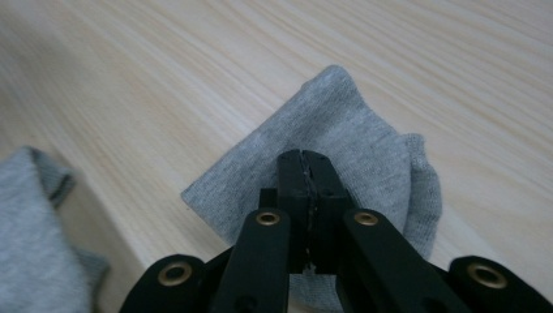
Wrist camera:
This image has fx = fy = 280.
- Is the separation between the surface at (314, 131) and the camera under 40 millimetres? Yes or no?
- No
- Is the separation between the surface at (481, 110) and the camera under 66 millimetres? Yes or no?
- No
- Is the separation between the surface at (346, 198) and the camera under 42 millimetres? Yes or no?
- No
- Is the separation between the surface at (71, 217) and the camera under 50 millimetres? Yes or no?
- No
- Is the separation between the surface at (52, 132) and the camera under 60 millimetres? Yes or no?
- No
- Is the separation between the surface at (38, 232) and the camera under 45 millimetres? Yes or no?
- No
